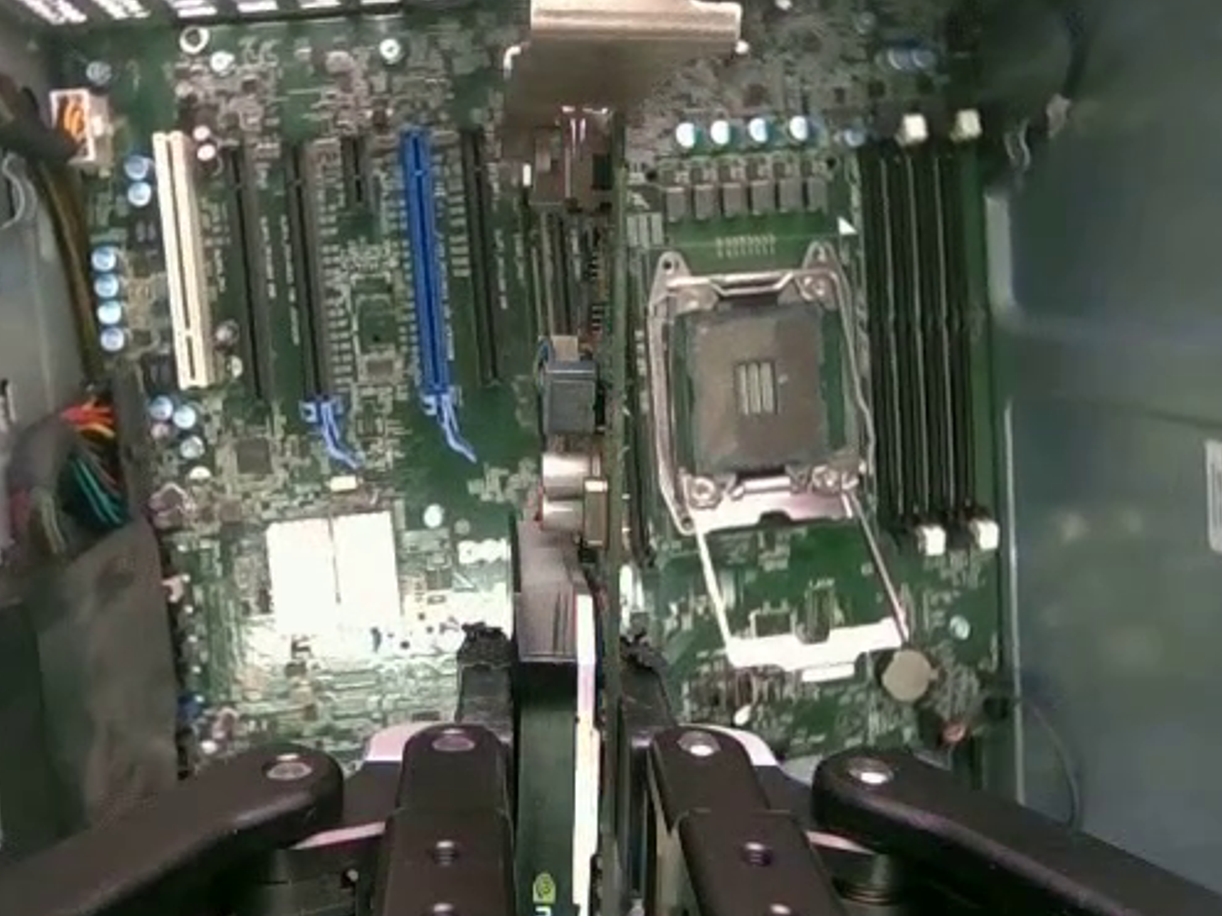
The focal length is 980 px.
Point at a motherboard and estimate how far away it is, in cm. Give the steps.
Location: (356, 317)
Endpoints: (148, 389), (984, 320)
Size in pixels = √((984 - 148)² + (389 - 320)²) = 839 px
True size ≈ 30.4 cm
Distance = focal length · true size / size in pixels = 980 · 30.4 / 839 = 35.5 cm
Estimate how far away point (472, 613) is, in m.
0.353
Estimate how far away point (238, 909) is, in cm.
9.2
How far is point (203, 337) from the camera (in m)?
0.330
